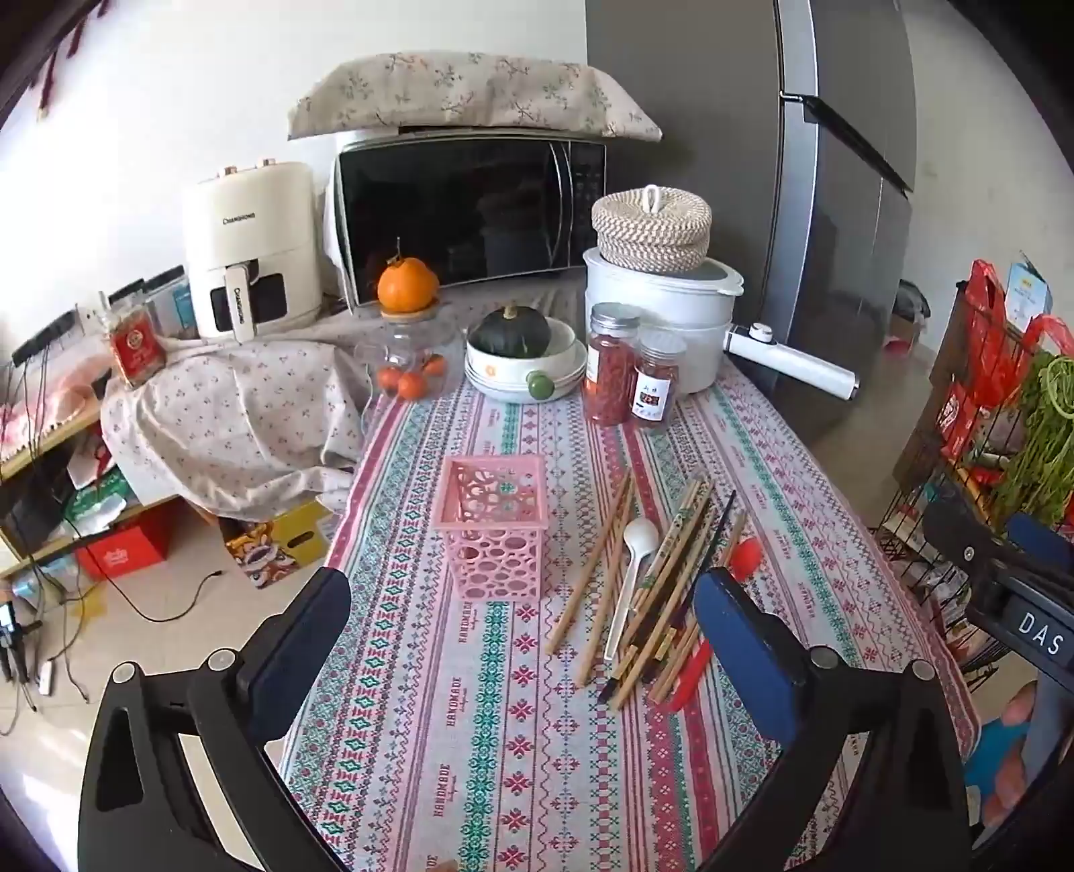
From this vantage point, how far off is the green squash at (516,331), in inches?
20.4
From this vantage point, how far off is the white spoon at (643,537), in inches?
14.3
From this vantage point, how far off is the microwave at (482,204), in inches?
22.0
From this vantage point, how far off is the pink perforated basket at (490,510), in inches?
13.7
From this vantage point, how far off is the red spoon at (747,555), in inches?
13.5
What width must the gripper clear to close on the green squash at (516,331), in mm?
107
